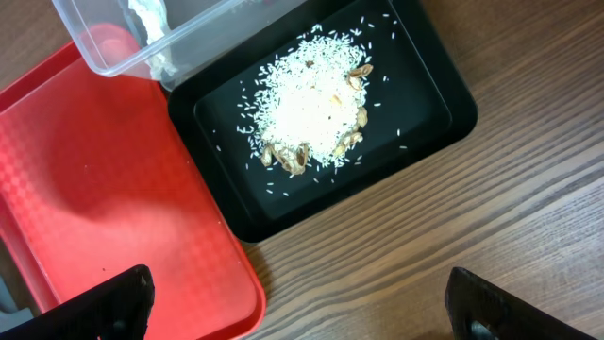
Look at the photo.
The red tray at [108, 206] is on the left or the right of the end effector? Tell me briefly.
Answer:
The red tray at [108, 206] lies to the gripper's left.
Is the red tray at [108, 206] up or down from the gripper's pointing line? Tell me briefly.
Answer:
Move down.
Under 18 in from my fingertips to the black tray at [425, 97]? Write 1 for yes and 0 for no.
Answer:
1
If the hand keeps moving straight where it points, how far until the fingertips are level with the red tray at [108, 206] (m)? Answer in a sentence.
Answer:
Along where the gripper points, the separation between its tips and the red tray at [108, 206] is 0.262 m.
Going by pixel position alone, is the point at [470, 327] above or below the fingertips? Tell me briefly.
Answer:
In the picture, the point at [470, 327] is below the fingertips.
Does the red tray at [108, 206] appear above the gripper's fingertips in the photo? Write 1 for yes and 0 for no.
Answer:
1.
